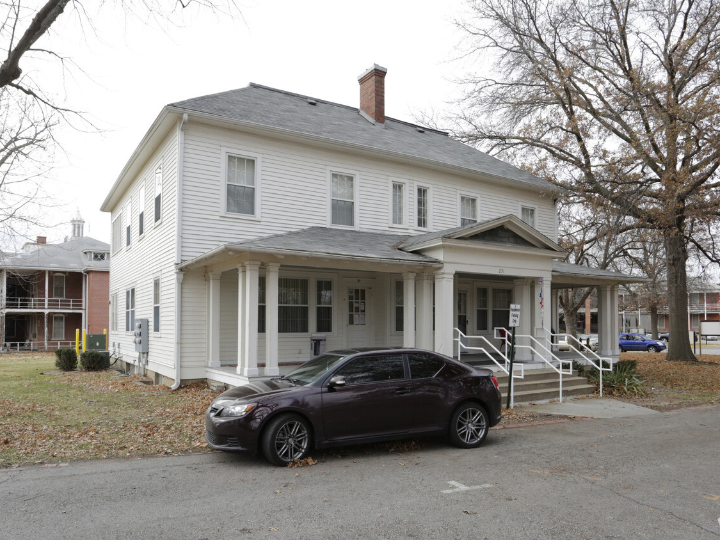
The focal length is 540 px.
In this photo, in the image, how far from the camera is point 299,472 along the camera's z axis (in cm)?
654

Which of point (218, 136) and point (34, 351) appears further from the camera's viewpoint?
point (34, 351)

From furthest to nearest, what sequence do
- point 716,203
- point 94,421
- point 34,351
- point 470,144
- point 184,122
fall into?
point 34,351
point 470,144
point 716,203
point 184,122
point 94,421

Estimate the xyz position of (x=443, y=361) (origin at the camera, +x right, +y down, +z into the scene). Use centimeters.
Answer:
(128, 140, 825)

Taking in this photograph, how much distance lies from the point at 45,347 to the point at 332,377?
36.4 metres

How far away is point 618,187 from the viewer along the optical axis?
21.2 m

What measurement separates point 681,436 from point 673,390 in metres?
7.02

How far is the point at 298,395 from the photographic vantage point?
700 centimetres

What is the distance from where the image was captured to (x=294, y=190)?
47.9ft

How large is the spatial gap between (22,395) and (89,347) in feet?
30.1

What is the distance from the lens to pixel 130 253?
64.1ft

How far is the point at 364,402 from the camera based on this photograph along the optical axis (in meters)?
7.31

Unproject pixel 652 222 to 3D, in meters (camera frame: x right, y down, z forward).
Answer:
(10.99, -1.77, 20.37)

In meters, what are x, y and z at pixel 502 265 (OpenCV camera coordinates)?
(3.68, -0.12, 13.94)

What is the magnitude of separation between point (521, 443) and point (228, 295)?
8506mm

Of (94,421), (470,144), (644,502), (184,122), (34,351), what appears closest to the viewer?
(644,502)

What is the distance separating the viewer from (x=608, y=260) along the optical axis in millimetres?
29485

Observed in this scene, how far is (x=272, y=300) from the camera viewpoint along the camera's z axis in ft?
38.3

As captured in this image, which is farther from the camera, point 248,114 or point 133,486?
point 248,114

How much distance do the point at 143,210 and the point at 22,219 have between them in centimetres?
740

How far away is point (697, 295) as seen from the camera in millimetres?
57362

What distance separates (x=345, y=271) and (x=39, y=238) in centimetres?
4174

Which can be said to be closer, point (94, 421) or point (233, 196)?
point (94, 421)
